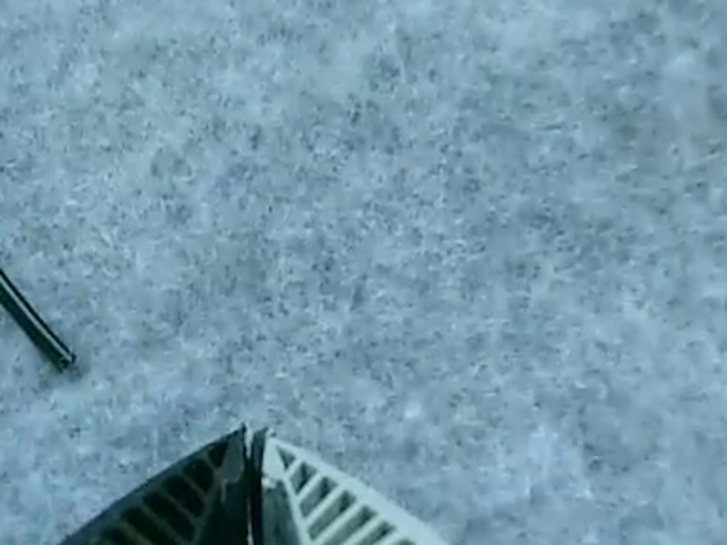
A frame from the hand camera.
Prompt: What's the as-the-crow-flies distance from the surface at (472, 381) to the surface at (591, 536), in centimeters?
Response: 2.7 cm.

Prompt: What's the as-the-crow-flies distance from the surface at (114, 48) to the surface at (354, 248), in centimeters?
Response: 5.2 cm.

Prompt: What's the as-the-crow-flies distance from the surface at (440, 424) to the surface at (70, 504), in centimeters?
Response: 6.0 cm.

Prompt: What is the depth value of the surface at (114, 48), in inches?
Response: 5.5 in.

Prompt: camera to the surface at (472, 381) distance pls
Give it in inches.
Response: 5.0 in.

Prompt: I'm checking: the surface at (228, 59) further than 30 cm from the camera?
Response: No.

